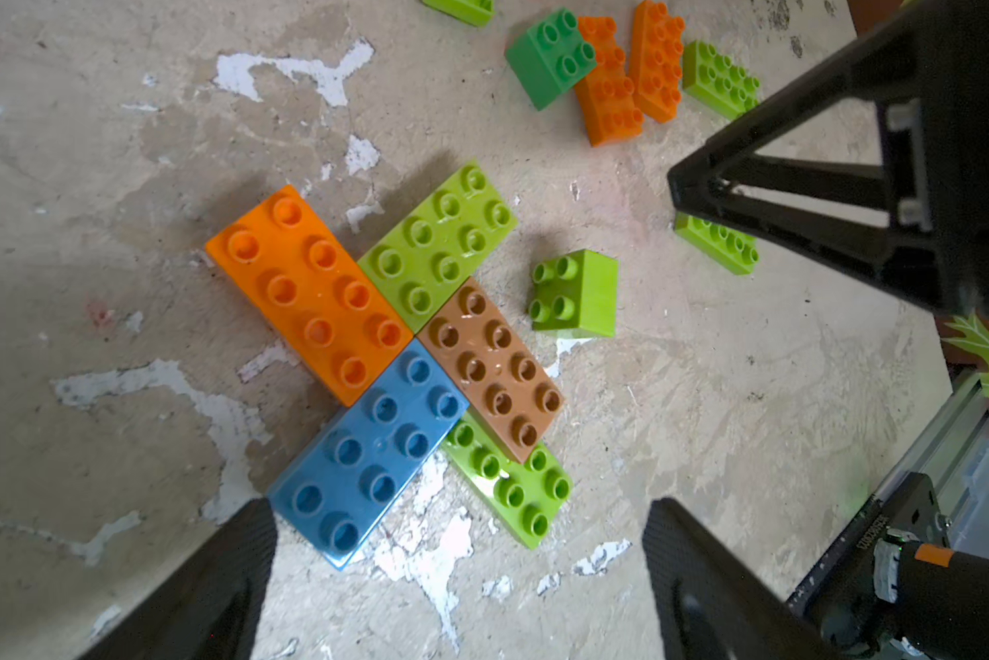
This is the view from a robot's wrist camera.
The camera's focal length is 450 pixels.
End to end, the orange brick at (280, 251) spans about 0.063 metres.
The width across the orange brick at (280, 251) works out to 0.031 metres.
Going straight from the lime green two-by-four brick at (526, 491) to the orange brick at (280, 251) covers 0.129 metres.
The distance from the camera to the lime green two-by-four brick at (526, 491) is 0.181 metres.
